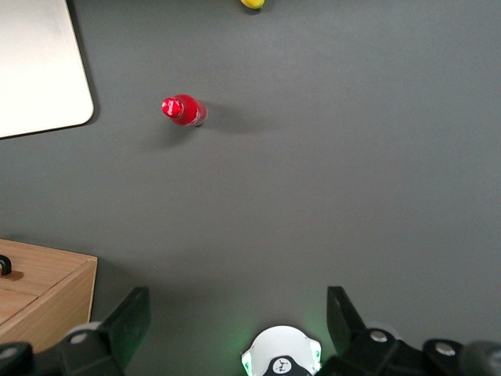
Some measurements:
- Under 170 mm from my fingertips to the red bottle? Write 1 for yes and 0 for no.
- 0
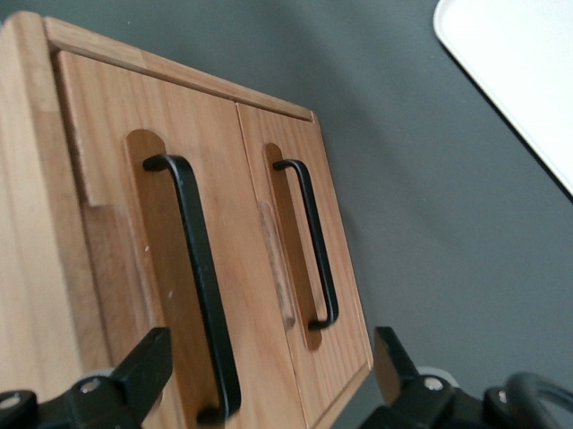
- Under 200 mm from my fingertips to the black handle at (180,169)? Write 1 for yes and 0 for no.
- 1
